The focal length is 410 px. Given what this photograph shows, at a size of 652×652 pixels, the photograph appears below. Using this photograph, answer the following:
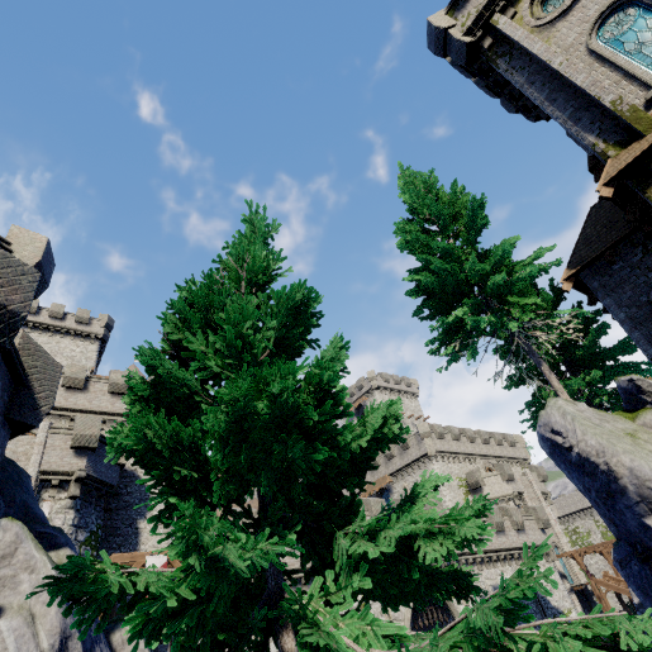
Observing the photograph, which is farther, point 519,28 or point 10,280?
point 519,28

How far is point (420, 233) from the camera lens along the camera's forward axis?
1638 centimetres

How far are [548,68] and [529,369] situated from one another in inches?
450

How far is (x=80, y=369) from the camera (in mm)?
29048

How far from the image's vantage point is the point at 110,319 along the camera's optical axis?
4700 cm

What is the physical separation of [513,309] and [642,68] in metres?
8.02

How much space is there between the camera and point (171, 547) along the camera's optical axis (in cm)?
246

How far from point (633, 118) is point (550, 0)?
7.82 metres

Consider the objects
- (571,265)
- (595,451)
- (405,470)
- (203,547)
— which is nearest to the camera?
(203,547)

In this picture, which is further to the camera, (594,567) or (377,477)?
(594,567)

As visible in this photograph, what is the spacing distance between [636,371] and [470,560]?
22.4 metres

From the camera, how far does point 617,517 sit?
860cm

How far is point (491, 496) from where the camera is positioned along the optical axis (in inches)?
1844

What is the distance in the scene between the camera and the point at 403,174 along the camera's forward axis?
19.0m

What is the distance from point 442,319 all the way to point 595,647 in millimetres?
11441

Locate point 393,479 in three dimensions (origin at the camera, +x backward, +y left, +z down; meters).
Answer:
(-53.04, -8.54, 19.78)

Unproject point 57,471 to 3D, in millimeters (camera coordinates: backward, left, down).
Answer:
(-21444, 14576, 7874)

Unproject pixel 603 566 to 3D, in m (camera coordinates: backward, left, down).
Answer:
(-62.65, -41.19, 35.86)

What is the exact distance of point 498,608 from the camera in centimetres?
232

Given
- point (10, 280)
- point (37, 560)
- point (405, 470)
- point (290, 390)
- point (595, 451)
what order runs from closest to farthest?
point (290, 390) < point (37, 560) < point (10, 280) < point (595, 451) < point (405, 470)

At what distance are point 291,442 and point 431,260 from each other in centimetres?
1167

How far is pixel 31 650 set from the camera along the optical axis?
5.34 metres

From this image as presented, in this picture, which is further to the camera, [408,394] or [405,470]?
[408,394]
